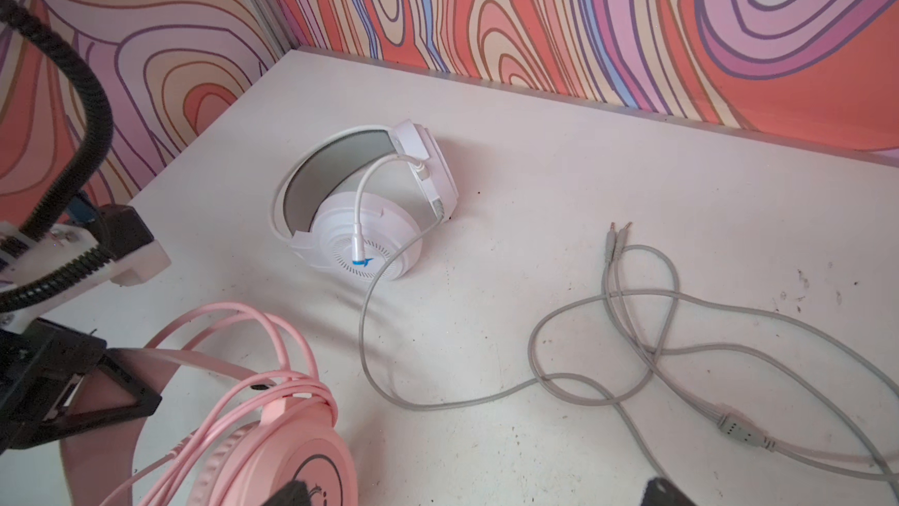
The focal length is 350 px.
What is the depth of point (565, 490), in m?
0.262
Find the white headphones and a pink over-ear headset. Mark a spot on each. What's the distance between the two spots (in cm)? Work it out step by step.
White headphones: at (349, 229), depth ~ 29.5 cm
Pink over-ear headset: at (290, 446), depth ~ 20.3 cm
Gap in the image plane ~ 13.6 cm
Depth gap = 29.5 - 20.3 = 9.2 cm
Distance = sqrt(gap in the image plane**2 + depth gap**2) = sqrt(13.6**2 + 9.2**2) = 16.4 cm
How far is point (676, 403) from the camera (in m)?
0.276
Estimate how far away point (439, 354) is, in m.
0.327
